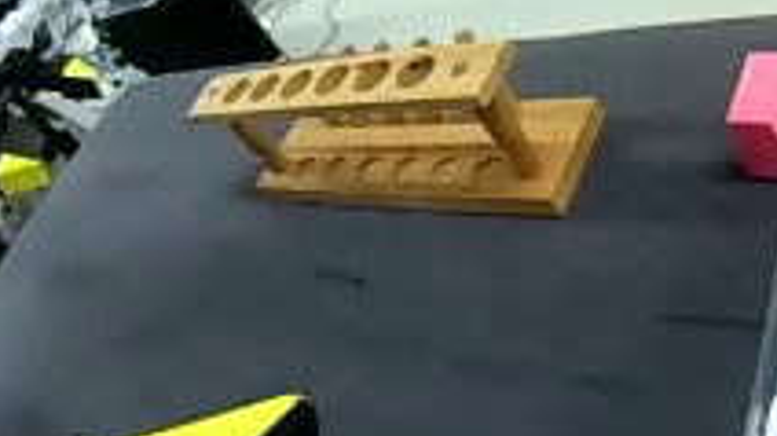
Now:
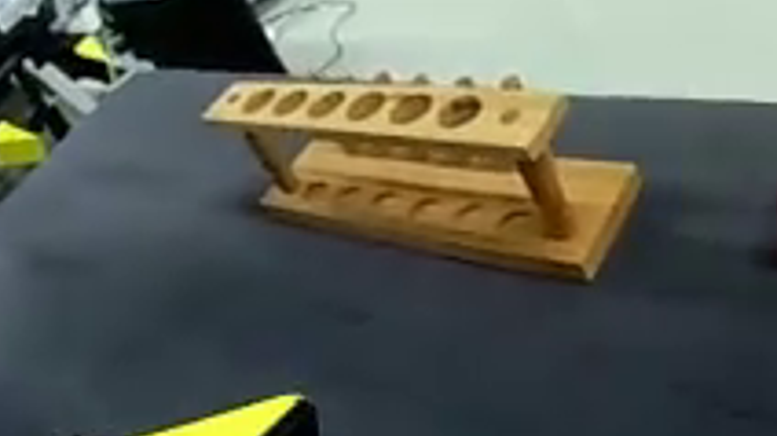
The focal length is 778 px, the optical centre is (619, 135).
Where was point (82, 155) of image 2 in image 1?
[86, 171]
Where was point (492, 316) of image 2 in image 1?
[472, 262]
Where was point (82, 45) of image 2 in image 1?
[69, 67]
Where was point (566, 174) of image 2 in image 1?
[528, 115]
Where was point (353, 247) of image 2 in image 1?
[342, 215]
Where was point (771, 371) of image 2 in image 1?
[735, 282]
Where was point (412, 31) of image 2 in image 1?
out of view
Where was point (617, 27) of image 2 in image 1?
out of view
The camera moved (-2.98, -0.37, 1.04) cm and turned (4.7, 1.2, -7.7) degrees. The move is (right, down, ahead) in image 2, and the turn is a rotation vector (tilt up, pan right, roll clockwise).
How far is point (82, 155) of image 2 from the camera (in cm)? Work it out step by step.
Match in image 1: (86, 171)
Lens distortion: too large to triangulate
Depth ≈ 62.0 cm
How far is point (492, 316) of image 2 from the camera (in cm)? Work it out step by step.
Match in image 1: (472, 262)
Lens distortion: small
Corrected for the turn = (472, 262) rotated by (-4.7, -1.2, 7.7) degrees = (432, 307)
Disparity in x = 432 − 492 = -60 px
Pixels from centre = 432 − 619 = -187 px
Depth = (focal length × move right − pixels from centre × move ahead) / disparity = (778 × (-2.98) − (-187) × 1.04) / (-60) = (-2318.44 − (-194.48)) / (-60) = -2123.96 / (-60) = 35.4 cm
